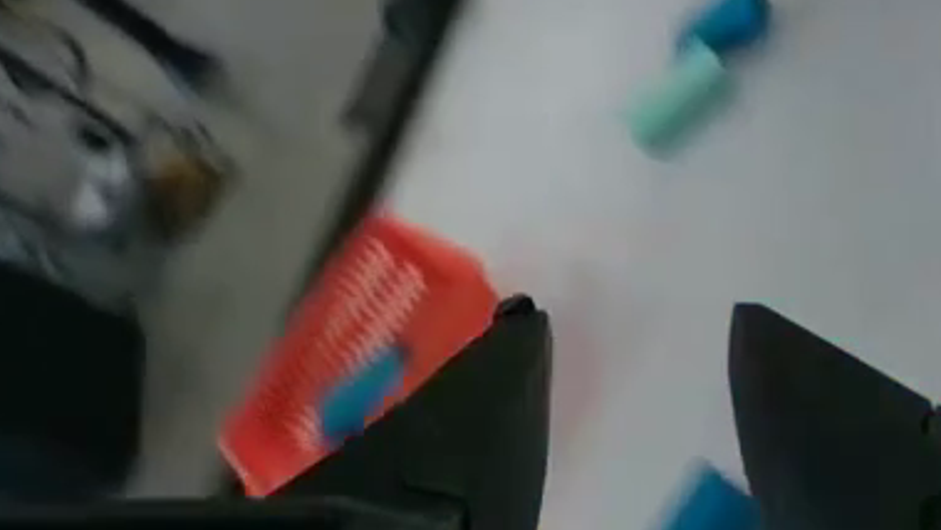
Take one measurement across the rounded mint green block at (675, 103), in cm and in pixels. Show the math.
Physical size ~ 6.2 cm
Edges: (637, 142), (719, 60)
Apparent size = sqrt((719 - 637)**2 + (142 - 60)**2) = 116 px
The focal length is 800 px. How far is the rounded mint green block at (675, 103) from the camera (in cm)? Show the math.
Depth = focal length * physical size / apparent size = 800 * 6.2 / 116 = 42.8 cm
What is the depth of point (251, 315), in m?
2.098
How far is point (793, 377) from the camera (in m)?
0.082
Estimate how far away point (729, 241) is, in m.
0.380
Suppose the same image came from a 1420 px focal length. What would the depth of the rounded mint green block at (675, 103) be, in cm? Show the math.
Depth = focal length * physical size / apparent size = 1420 * 6.2 / 116 = 75.9 cm
